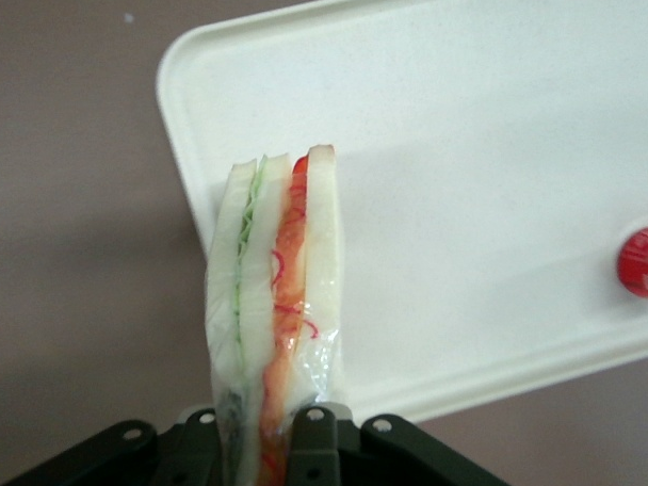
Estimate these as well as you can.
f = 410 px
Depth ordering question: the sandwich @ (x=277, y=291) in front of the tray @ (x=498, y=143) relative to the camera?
yes
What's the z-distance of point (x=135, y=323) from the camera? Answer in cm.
26.7
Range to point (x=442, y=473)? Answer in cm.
9.1
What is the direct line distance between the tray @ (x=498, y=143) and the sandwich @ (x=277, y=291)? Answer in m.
0.200
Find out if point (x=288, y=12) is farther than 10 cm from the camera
yes
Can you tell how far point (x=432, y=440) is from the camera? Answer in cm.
10.5
